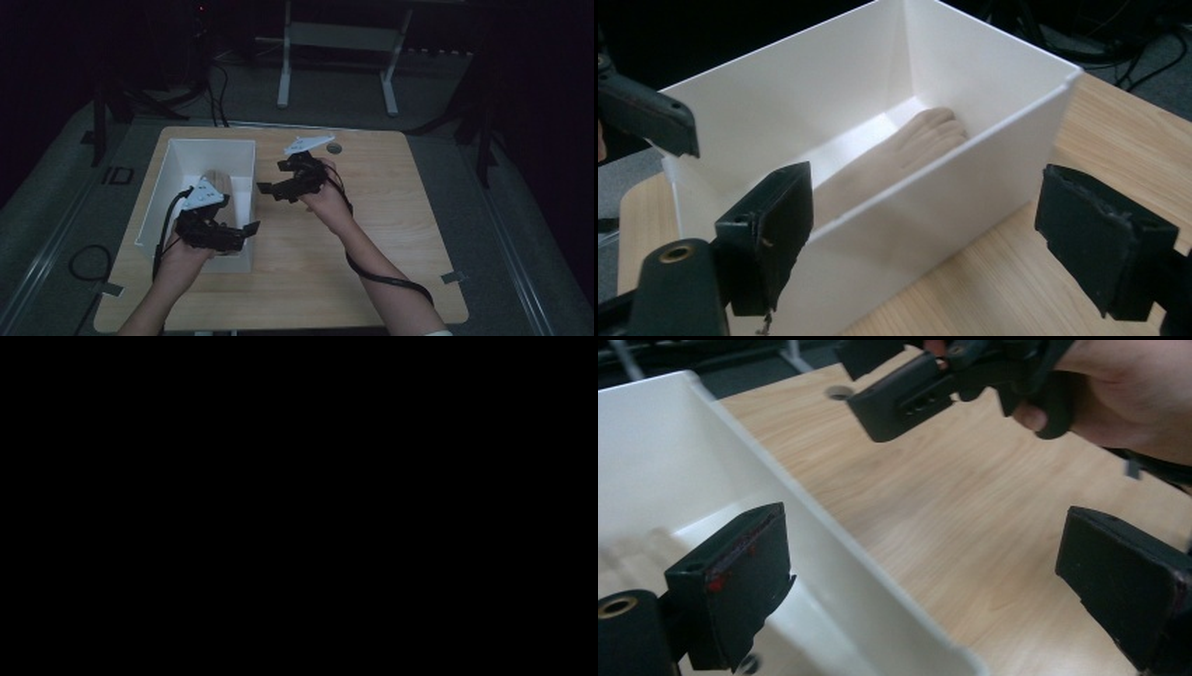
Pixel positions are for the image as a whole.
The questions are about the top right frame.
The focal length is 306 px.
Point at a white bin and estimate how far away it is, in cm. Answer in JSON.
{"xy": [989, 150], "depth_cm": 18.4}
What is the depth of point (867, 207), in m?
0.154
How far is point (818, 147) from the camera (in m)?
0.379
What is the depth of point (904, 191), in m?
0.162
